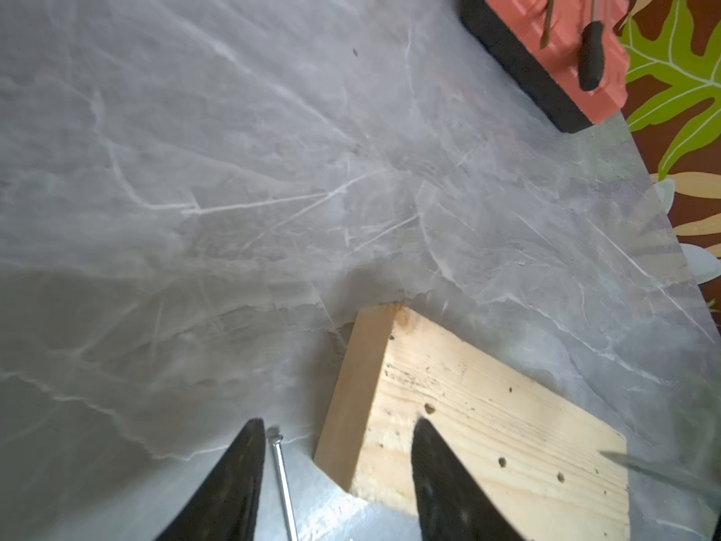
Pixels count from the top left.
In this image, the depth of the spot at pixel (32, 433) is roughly 0.10 meters.
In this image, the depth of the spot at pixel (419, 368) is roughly 0.15 meters.
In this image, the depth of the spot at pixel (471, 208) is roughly 0.26 meters.
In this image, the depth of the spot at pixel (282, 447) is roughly 0.15 meters.
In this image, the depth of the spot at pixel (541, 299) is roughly 0.28 meters.
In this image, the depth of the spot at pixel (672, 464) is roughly 0.33 meters.
